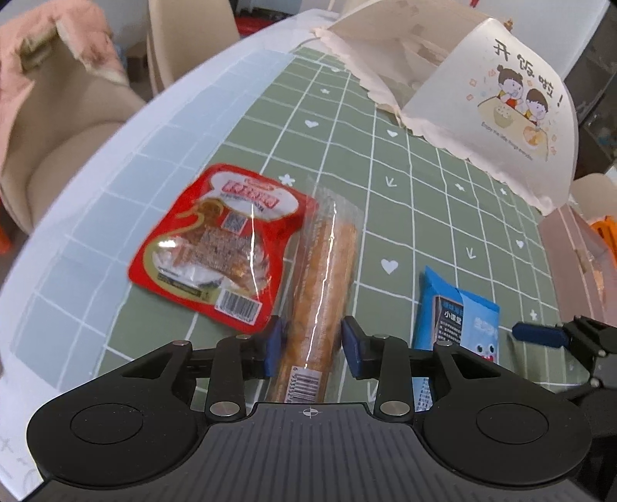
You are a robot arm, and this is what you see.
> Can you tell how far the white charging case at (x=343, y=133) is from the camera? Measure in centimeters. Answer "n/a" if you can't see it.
n/a
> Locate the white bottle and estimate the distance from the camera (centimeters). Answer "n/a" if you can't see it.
n/a
> Where in the image can you see the blue snack packet? Answer "n/a" if you can't see it.
(x=455, y=328)
> What depth does the camera see the white folding food cover at (x=482, y=97) at? Measure in centimeters. Answer "n/a" if you can't see it.
about 33.0 centimetres
> Can you tell how far the surface at (x=119, y=248) is from the camera? Measure in centimeters.
about 17.1 centimetres
> I'm checking: the surface at (x=71, y=256) further than 30 centimetres from the camera? Answer yes or no.
no
